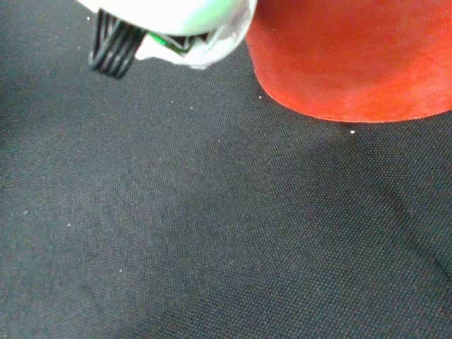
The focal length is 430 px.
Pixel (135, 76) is 0 millimetres above the tabletop.
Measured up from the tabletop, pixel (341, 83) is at 18 millimetres.
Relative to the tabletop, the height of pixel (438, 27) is 33 millimetres.
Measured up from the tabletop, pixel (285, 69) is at 19 millimetres.
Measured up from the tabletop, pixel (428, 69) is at 20 millimetres.
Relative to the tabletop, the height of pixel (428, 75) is 18 millimetres.
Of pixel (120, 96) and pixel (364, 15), pixel (120, 96) is lower.
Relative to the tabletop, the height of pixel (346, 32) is 35 millimetres.
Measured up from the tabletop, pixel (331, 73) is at 22 millimetres.
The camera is 104 millimetres above the tabletop.
